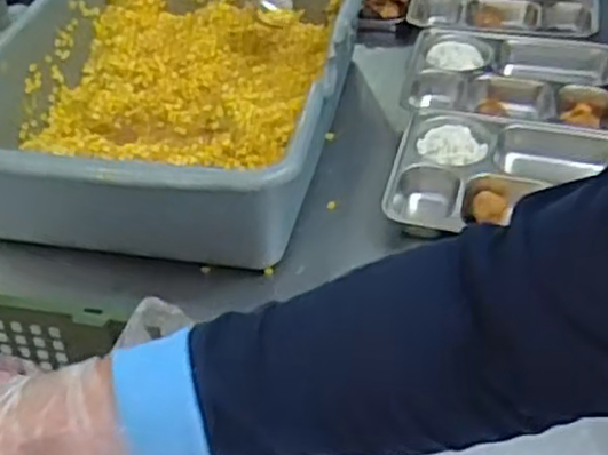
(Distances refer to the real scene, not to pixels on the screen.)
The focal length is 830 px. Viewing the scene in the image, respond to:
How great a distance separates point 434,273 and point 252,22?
0.892m

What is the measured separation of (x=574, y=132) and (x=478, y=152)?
0.125m

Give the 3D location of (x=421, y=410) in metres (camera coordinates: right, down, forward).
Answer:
(0.060, 0.094, 0.432)

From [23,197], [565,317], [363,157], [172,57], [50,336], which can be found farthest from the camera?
[172,57]

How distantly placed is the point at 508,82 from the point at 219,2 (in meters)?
0.456

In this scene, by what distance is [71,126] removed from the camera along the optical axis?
3.717 feet

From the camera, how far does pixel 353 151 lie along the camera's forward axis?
1115 mm

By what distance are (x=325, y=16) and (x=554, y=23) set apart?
0.350 m

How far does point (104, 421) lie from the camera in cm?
43.5

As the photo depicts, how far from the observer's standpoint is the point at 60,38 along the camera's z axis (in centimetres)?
115.7

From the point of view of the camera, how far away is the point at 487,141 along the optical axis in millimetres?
1042

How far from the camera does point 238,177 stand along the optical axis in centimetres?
80.5

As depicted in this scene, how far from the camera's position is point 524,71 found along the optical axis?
1.169m

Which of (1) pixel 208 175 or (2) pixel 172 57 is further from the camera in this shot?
(2) pixel 172 57

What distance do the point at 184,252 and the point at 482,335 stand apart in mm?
572

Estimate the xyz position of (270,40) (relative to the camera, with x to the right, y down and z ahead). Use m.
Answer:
(-0.051, -0.288, 1.264)

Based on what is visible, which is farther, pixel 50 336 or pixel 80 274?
pixel 80 274

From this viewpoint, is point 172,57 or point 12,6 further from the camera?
point 12,6

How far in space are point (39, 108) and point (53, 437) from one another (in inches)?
30.30

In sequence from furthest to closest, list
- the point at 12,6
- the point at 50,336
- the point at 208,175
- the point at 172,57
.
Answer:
the point at 12,6 → the point at 172,57 → the point at 208,175 → the point at 50,336

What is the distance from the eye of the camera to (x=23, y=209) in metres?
0.916

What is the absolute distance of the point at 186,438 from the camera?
45.2cm

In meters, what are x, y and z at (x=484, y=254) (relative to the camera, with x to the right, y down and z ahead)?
(0.091, 0.013, 0.420)
